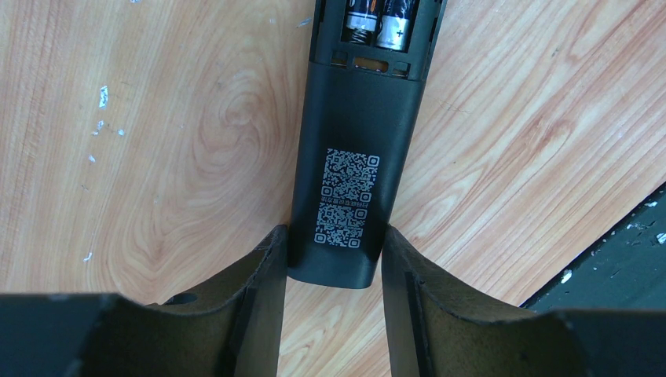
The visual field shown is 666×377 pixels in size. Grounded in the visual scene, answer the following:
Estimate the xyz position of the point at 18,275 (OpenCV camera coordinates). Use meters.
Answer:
(-0.153, 0.040, 0.161)

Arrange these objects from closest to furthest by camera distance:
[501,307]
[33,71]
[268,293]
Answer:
1. [501,307]
2. [268,293]
3. [33,71]

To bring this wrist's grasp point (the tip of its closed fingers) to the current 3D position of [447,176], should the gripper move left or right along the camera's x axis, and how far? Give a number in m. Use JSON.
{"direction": "right", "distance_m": 0.046}

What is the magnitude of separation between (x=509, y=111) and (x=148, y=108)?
135 millimetres

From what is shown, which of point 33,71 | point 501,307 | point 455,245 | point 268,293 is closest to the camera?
point 501,307

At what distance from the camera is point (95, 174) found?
137mm

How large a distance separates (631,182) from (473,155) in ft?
0.235

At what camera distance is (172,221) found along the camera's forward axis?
148 millimetres

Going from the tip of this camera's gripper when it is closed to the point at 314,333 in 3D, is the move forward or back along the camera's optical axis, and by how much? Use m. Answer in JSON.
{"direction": "forward", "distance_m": 0.033}

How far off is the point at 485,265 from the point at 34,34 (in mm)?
201

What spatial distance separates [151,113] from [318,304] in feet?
0.377

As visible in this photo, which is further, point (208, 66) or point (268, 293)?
point (208, 66)

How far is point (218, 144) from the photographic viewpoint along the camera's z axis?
0.132 metres

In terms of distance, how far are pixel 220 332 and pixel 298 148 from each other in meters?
0.086

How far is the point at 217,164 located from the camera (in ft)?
0.447

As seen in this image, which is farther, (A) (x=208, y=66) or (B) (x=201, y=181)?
(B) (x=201, y=181)

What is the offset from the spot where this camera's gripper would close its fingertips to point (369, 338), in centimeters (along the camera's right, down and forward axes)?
(1.8, 6.3, 3.6)

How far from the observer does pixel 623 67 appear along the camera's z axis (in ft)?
0.399

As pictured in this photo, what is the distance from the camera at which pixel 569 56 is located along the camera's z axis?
0.120 m

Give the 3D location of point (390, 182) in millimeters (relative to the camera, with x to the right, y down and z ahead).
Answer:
(19, -3, 123)

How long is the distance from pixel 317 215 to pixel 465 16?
0.086m

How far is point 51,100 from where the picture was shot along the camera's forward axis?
0.123m

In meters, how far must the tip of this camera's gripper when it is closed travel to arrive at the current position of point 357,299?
0.045

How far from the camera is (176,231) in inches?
5.93

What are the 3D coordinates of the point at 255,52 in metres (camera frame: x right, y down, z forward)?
(-0.029, -0.048, 0.117)

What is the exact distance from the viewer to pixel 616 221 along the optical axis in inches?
5.99
